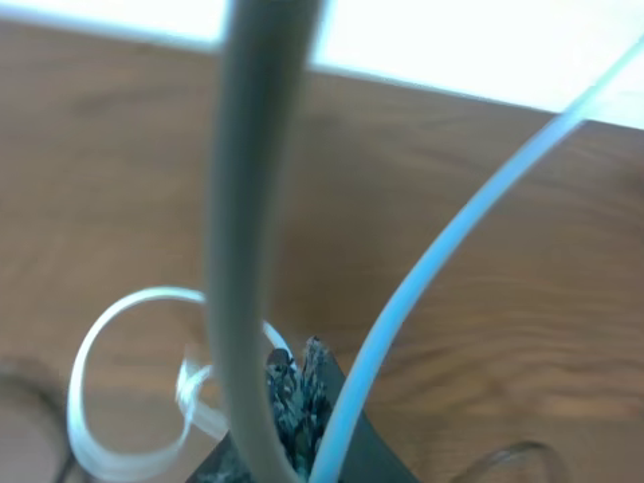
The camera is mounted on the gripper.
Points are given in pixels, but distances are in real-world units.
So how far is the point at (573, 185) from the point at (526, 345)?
Around 20.9 cm.
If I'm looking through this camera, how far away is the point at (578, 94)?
Around 51.7 cm.
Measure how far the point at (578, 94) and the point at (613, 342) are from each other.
Around 27.9 cm.
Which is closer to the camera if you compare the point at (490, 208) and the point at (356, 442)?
The point at (356, 442).
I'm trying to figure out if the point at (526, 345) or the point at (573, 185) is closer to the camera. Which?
The point at (526, 345).
